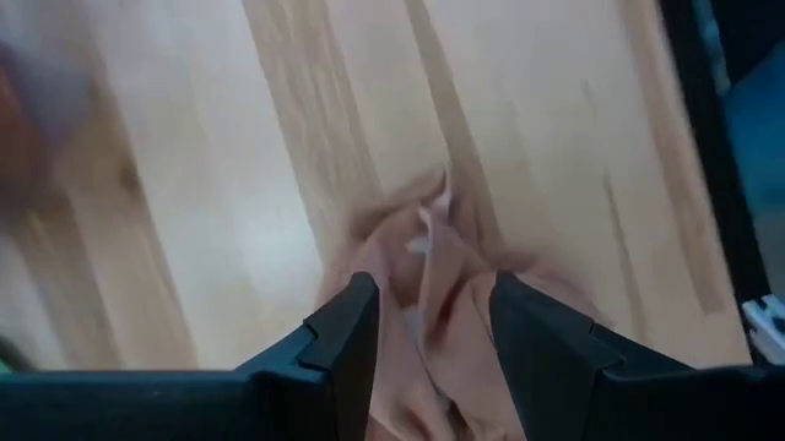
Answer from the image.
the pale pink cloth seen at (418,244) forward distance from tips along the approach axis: 7.8 centimetres
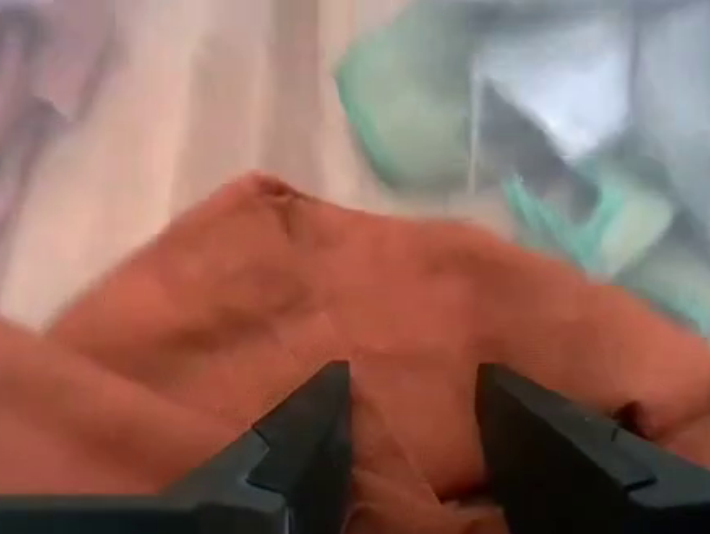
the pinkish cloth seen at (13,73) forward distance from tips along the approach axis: 27.0 centimetres
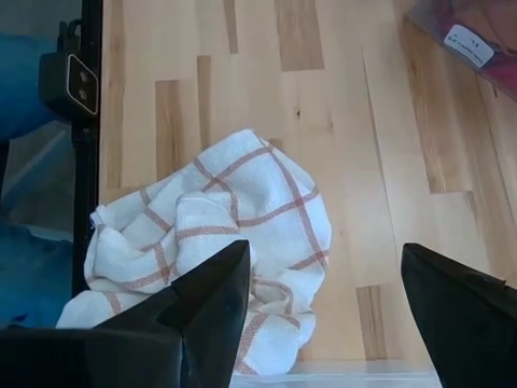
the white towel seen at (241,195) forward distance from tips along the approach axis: 19.2 centimetres
